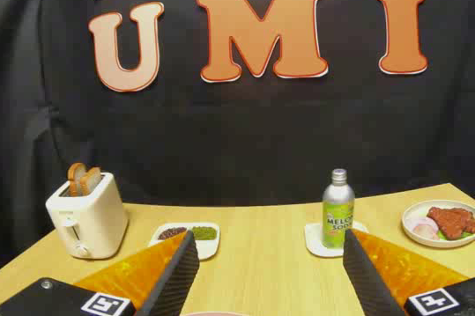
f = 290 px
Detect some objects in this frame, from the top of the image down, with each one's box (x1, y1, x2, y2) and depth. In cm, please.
1. orange letter: [89, 3, 164, 92], 79.4 cm
2. bread slice: [78, 167, 102, 195], 53.0 cm
3. green bottle: [323, 168, 355, 249], 49.3 cm
4. white toaster: [46, 173, 129, 260], 44.8 cm
5. white square plate: [304, 221, 368, 258], 58.8 cm
6. bowl of food: [148, 222, 220, 261], 57.6 cm

